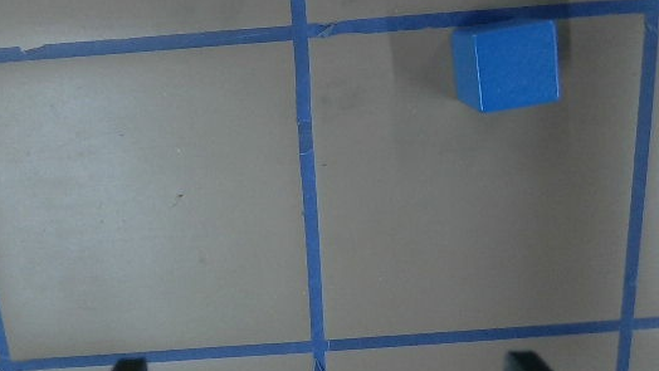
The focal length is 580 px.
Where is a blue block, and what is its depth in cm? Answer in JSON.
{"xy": [504, 62], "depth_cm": 34.6}
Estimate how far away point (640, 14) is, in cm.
38.8
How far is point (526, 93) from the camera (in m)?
0.351
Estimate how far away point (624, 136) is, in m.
0.408
